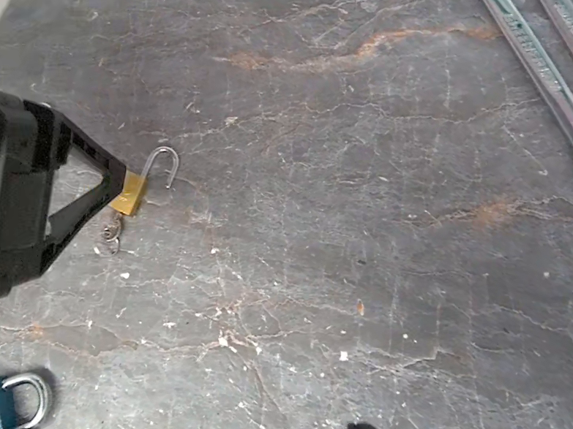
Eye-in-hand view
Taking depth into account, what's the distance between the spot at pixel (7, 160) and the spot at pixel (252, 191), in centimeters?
16.1 cm.

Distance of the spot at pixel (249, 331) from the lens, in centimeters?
27.7 cm.

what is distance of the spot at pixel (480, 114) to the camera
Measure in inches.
11.5 in.

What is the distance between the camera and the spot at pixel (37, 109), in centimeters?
17.2 cm.

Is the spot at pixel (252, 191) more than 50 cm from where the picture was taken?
Nope.

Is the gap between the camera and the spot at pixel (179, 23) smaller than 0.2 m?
Nope.

